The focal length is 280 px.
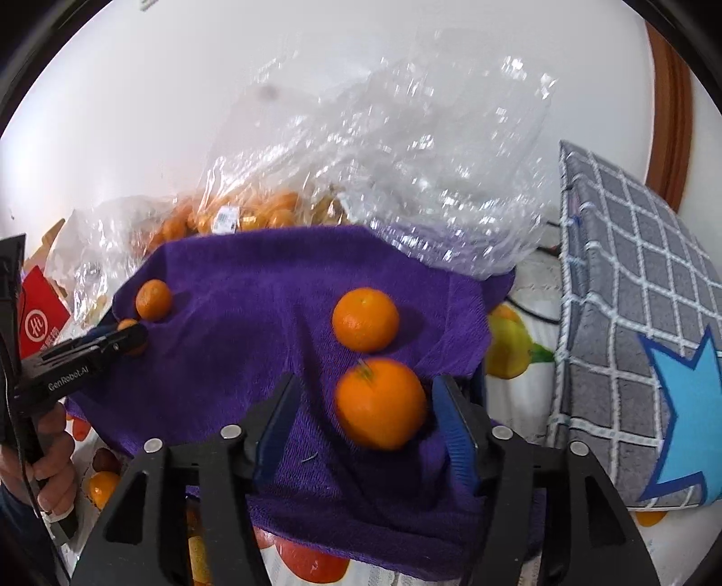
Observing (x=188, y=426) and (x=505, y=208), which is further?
(x=505, y=208)

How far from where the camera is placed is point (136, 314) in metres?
0.216

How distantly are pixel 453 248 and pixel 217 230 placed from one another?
11.42 inches

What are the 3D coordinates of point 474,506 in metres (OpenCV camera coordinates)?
(0.040, 0.074, 0.078)

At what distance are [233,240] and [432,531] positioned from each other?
272mm

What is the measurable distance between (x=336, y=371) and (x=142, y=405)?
0.157 metres

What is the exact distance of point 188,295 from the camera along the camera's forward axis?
0.781ft

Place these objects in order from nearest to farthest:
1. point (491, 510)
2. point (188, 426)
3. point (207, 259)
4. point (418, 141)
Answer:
point (491, 510), point (188, 426), point (418, 141), point (207, 259)

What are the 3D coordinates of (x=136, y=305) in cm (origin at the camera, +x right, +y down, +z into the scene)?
(-22.2, -0.2, 20.2)

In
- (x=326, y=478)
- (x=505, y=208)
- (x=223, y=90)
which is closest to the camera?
(x=326, y=478)

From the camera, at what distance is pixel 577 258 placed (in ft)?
0.531

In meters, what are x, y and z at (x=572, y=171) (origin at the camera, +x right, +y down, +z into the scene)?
(0.193, -0.127, 0.183)

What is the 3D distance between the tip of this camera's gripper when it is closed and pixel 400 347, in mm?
44

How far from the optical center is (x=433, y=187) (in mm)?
213

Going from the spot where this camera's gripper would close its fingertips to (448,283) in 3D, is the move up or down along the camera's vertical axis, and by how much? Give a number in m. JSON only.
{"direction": "up", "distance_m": 0.052}

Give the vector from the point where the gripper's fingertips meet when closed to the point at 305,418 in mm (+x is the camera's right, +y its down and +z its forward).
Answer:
(-34, 25, 13)

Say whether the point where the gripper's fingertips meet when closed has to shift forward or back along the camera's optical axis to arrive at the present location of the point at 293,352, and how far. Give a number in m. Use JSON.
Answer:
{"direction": "forward", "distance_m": 0.045}

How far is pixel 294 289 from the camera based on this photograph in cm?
22.2

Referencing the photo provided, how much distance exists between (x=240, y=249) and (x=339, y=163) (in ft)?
0.432

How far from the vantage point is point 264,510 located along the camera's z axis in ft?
0.278

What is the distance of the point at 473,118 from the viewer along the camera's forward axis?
16.0cm

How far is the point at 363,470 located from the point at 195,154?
0.503 meters

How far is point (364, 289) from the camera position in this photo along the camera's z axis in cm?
16.8

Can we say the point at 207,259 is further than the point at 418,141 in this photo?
Yes

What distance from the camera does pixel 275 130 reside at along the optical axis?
286mm

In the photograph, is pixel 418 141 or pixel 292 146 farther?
pixel 292 146

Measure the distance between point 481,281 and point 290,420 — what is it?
133 millimetres
